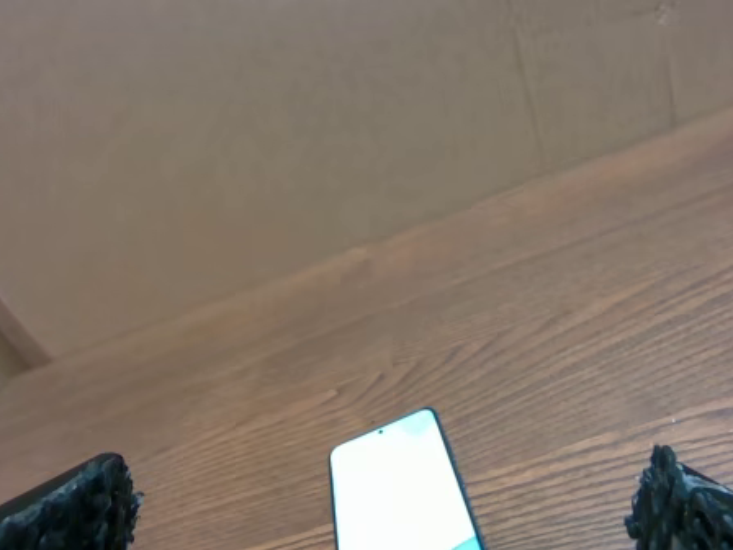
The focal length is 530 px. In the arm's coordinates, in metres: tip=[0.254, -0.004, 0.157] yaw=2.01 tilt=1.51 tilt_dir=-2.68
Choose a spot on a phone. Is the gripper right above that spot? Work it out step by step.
Phone: pixel (409, 542)
Spot straight below the gripper: below the picture
Gap right in the picture ≈ -0.049 m
Gap up in the picture ≈ 0.103 m
Picture right, in the arm's axes = (cos(yaw), sin(yaw)) = (cos(2.01), sin(2.01)) = (-0.425, 0.905)
Picture up, in the arm's axes = (-sin(yaw), cos(yaw)) = (-0.905, -0.425)
Move = gap right · picture right + gap up · picture up = -0.049 · (-0.425, 0.905) + 0.103 · (-0.905, -0.425) = (-0.072, -0.088) m
New position = tip + move = (0.254, -0.004) + (-0.072, -0.088) = (0.182, -0.092) m
Distance to move = √((-0.072)² + (-0.088)²) = 0.114 m
Lined up (within 0.02 m)? 0.114 ≥ 0.02, so no
